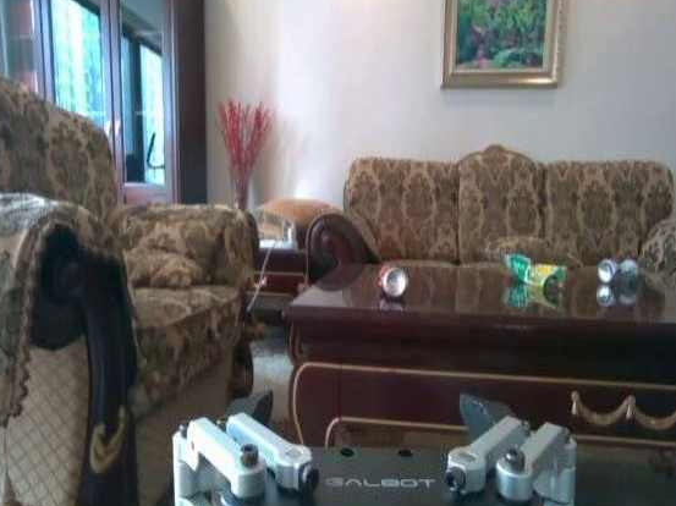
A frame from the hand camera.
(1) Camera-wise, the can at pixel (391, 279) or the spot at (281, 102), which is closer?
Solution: The can at pixel (391, 279) is nearer.
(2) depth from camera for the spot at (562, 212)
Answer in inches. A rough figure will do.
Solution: 96 inches or so.
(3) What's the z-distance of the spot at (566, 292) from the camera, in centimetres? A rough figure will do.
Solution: 102 centimetres, roughly.
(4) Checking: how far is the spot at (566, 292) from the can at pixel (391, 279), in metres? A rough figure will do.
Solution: Just about 0.49 metres.
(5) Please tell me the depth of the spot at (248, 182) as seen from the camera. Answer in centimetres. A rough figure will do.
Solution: I'd estimate 293 centimetres.
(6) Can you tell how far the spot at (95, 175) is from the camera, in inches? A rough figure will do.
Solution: I'd say 65 inches.
